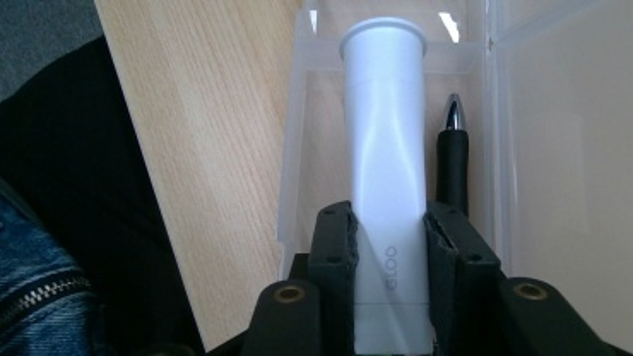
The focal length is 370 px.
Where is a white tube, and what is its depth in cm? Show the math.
Position in the image: (385, 161)
Opposite edges: (353, 186), (425, 185)
Span in the image = sqrt((425 - 353)**2 + (186 - 185)**2) = 72 px
Actual span ~ 1.9 cm
Depth = focal length * actual span / span in the image = 370 * 1.9 / 72 = 9.8 cm
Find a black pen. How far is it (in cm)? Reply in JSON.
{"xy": [454, 161], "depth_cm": 13.6}
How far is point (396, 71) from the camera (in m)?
0.098
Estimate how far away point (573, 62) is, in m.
0.152
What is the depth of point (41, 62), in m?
0.861
